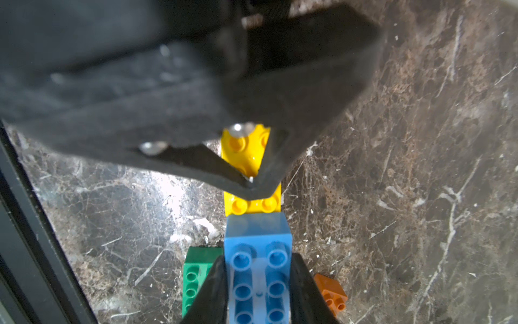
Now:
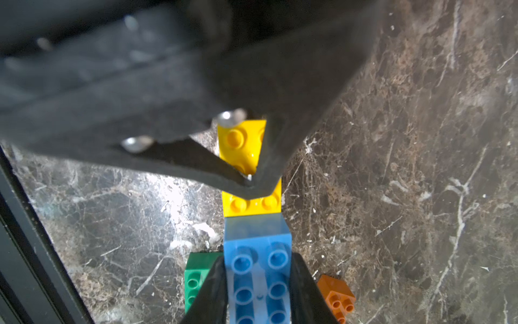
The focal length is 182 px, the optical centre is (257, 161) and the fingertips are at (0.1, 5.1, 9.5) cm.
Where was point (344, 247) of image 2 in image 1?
[338, 248]
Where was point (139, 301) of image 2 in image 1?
[137, 291]
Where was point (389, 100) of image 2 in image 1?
[390, 107]
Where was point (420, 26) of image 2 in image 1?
[423, 38]
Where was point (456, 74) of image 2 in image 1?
[455, 86]
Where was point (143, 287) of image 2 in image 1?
[142, 278]
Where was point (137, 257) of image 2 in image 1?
[137, 248]
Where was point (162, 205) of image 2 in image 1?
[164, 199]
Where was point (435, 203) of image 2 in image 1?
[428, 210]
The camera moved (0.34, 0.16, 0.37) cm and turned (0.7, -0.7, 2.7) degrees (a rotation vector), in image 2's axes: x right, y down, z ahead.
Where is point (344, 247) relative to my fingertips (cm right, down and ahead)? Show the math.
Same point in image 1: (338, 248)
Lens distortion: small
Corrected for the turn = (338, 248) rotated by (-0.7, 0.7, -2.7) degrees = (345, 247)
Disparity in x = 345 - 344 = 1 px, too small to triangulate
Depth by eye ~ 18.8 cm
Right of the camera ~ 8.9 cm
Down from the camera ~ 8.2 cm
Offset = (right, down, depth) - fingertips = (8.9, 8.2, 18.8) - (0.1, 5.1, 9.5) = (8.8, 3.1, 9.3) cm
If I closed now, would that point be between the fingertips? no
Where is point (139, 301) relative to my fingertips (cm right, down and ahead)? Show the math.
Same point in image 1: (137, 291)
Lens distortion: small
Corrected for the turn = (137, 291) rotated by (-0.7, 0.7, -2.7) degrees = (145, 299)
Disparity in x = 145 - 139 = 6 px, too small to triangulate
Depth by eye ~ 17.0 cm
Right of the camera ~ -11.1 cm
Down from the camera ~ 12.2 cm
Offset = (right, down, depth) - fingertips = (-11.1, 12.2, 17.0) - (0.1, 5.1, 9.5) = (-11.2, 7.1, 7.5) cm
If I closed now, would that point be between the fingertips? no
